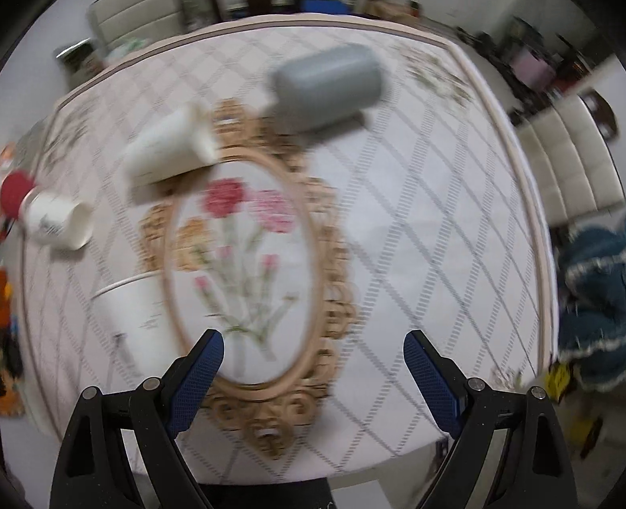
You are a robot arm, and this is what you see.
<question>Is point (x=397, y=83) further away from the camera than point (x=312, y=337)? Answer yes or no.</question>
<answer>yes</answer>
<question>Point to a flower medallion.</question>
<answer>(x=243, y=265)</answer>
<question>At which pixel can you see a grey cup, and how far away, in metres?</question>
<answer>(x=326, y=87), 0.181 metres</answer>
<question>Any idea how far point (x=286, y=192) is from point (x=274, y=102)?</question>
<answer>Point (x=286, y=192) and point (x=274, y=102) sit about 0.121 metres from each other.</answer>
